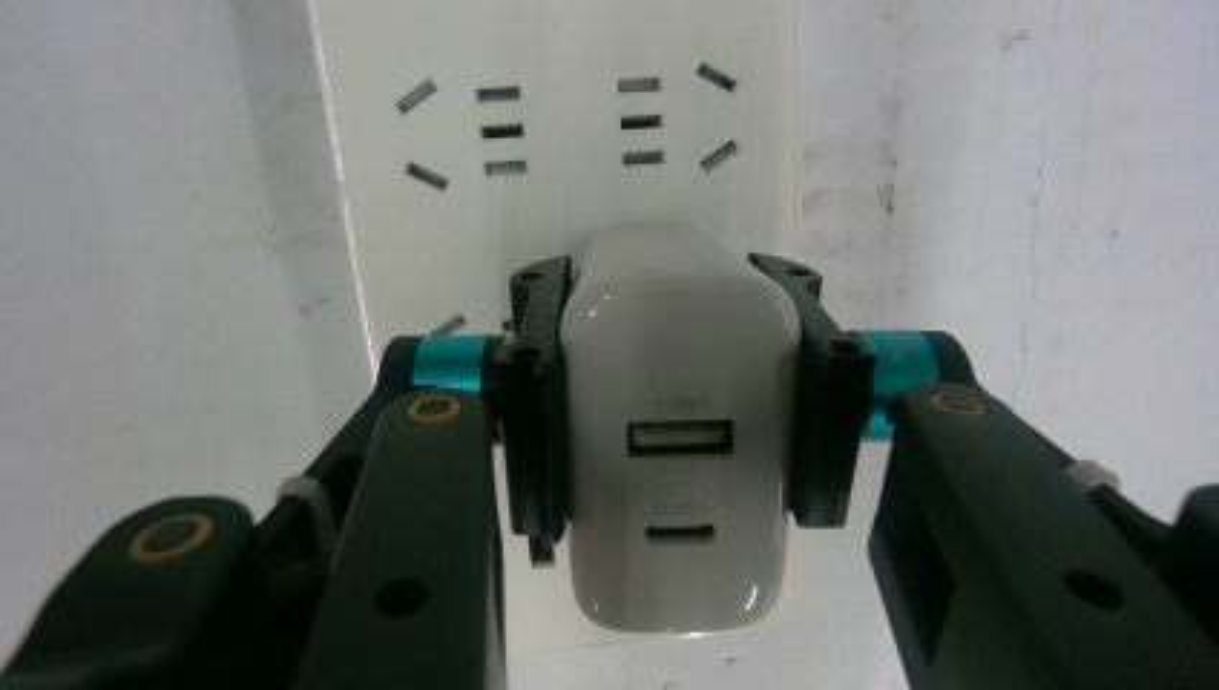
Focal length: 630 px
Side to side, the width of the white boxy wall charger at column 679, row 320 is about 0.030m.
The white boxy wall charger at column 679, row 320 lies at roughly 0.079m from the camera.
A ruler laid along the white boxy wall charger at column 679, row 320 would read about 0.060m.
